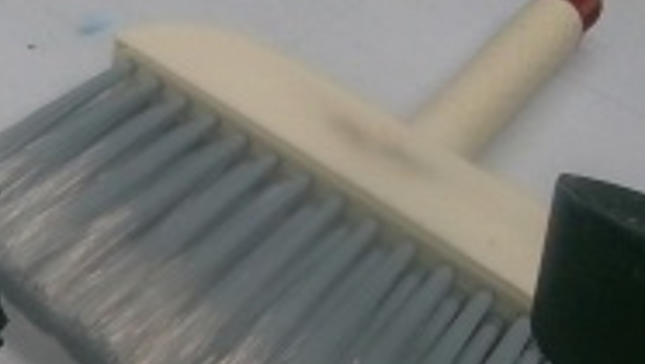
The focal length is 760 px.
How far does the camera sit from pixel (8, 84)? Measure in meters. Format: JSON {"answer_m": 0.204}
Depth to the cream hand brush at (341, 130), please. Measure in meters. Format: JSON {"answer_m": 0.190}
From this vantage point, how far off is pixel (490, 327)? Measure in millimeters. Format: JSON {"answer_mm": 167}
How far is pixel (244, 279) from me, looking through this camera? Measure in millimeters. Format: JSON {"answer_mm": 160}
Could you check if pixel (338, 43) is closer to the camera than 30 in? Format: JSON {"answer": true}
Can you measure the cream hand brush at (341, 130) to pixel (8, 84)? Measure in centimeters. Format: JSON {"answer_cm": 9.5}
